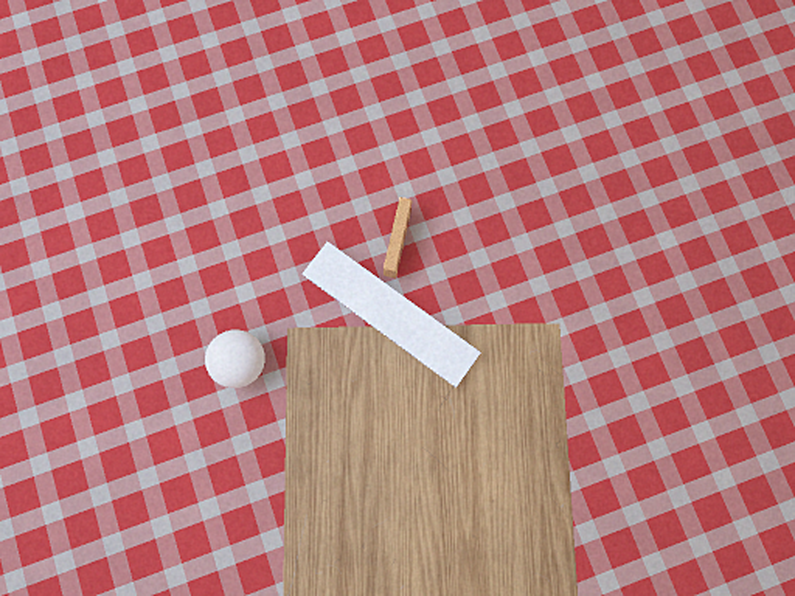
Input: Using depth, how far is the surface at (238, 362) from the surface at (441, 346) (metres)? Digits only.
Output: 0.151
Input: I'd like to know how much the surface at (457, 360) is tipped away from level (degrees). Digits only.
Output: 0
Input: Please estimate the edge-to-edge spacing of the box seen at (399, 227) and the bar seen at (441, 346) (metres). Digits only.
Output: 0.005
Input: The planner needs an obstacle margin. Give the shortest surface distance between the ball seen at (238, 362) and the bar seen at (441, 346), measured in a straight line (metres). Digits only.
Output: 0.061
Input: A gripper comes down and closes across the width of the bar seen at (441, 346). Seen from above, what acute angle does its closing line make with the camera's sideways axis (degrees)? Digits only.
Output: 53
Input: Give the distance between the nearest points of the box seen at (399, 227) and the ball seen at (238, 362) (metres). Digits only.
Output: 0.107
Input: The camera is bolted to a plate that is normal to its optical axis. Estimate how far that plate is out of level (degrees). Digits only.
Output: 11
